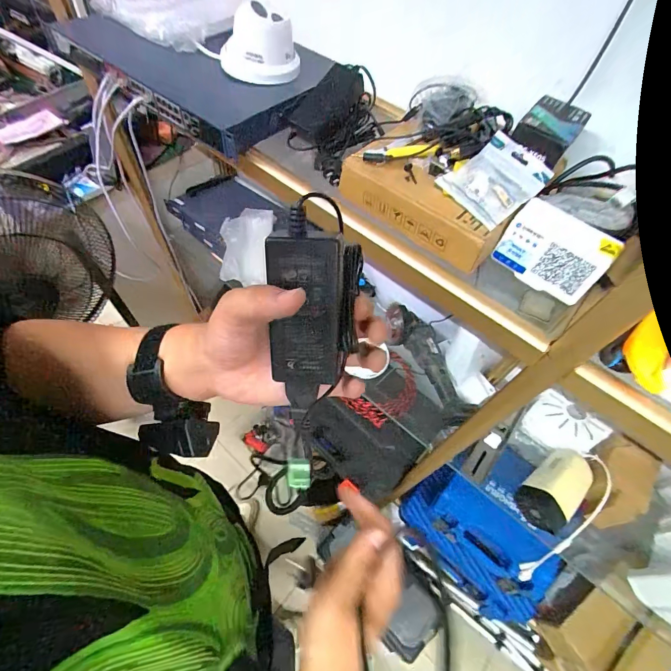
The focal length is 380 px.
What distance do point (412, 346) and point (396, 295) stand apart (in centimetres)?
16.6

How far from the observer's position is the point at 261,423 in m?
1.451

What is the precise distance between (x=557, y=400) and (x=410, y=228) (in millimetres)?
571

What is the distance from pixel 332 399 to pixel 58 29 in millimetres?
974

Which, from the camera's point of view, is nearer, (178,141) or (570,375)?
(570,375)

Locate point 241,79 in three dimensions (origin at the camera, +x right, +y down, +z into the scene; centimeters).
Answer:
(-14.4, -39.1, 57.3)

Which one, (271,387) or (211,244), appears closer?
(271,387)

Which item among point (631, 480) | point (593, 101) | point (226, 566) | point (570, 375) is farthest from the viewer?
point (631, 480)

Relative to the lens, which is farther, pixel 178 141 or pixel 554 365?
pixel 178 141

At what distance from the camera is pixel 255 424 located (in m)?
1.446

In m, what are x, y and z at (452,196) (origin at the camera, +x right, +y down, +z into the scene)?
(0.136, -0.161, 0.436)

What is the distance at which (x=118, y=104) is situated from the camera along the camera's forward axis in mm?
606

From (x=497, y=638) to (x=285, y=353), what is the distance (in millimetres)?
1504

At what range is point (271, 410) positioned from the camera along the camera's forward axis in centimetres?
144.1

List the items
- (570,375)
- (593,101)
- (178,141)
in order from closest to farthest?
(570,375)
(593,101)
(178,141)

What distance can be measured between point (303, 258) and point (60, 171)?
105.1 centimetres

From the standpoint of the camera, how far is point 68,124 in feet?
3.110

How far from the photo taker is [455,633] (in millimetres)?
1248

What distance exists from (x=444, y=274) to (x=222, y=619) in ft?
1.328

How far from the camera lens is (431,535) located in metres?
1.024

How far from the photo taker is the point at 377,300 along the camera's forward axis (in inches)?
39.92

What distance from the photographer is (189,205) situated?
1048 millimetres

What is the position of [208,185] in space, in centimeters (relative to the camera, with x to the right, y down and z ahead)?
(-36.8, -43.2, 108.3)
